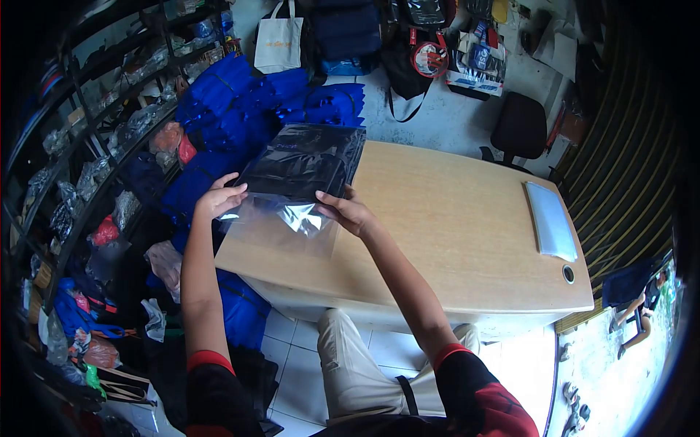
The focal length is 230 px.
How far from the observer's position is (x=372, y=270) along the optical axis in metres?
0.500

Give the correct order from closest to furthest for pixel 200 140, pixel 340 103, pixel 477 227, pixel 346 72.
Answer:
1. pixel 477 227
2. pixel 340 103
3. pixel 200 140
4. pixel 346 72

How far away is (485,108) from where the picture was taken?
1170 mm

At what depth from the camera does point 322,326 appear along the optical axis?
2.140 ft

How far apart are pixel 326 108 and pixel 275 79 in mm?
367

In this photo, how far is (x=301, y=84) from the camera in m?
1.108

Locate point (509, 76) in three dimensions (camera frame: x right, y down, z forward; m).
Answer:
(1.048, -0.989, 0.906)

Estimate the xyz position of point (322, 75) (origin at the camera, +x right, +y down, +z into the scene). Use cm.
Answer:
(-16.9, -102.6, 124.7)

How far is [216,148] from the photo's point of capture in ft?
3.488

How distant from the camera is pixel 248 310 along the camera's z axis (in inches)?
35.31

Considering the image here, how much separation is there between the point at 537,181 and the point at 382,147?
0.736 metres

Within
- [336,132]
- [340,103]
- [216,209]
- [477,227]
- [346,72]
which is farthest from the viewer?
[346,72]

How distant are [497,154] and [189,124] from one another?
2.118 metres

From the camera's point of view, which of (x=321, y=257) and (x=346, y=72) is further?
(x=346, y=72)

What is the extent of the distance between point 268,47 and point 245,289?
1.373 meters

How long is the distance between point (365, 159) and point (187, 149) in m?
1.011

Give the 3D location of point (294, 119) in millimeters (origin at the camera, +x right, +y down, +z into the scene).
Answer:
(-245, -503, 924)

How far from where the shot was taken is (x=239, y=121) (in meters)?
1.032

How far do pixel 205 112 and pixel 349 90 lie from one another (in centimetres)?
72.5

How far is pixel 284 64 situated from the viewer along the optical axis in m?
1.077

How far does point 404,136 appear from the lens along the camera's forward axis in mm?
1587

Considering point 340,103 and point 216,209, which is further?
point 340,103

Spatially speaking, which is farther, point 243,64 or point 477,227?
point 243,64
